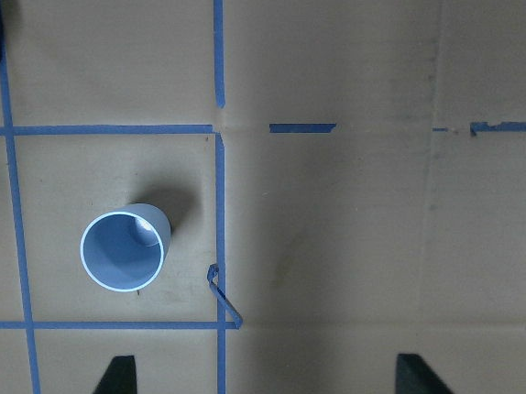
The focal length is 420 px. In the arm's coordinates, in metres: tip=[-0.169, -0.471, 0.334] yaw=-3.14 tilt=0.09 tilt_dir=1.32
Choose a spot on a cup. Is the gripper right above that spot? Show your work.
Cup: pixel (126, 242)
Spot straight below the gripper: (252, 200)
Offset right in the picture ≈ -0.144 m
Offset up in the picture ≈ -0.044 m
Picture right, in the arm's axes = (cos(yaw), sin(yaw)) = (cos(-3.14), sin(-3.14)) = (-1.000, -0.002)
Picture up, in the arm's axes = (-sin(yaw), cos(yaw)) = (0.002, -1.000)
Move = offset right × picture right + offset up × picture up = -0.144 × (-1.000, -0.002) + (-0.044) × (0.002, -1.000) = (0.144, 0.044) m
New position = tip + move = (-0.169, -0.471) + (0.144, 0.044) = (-0.025, -0.427) m
Length of the move = √(0.144² + 0.044²) = 0.151 m
Lined up (within 0.02 m)? 0.151 ≥ 0.02, so no
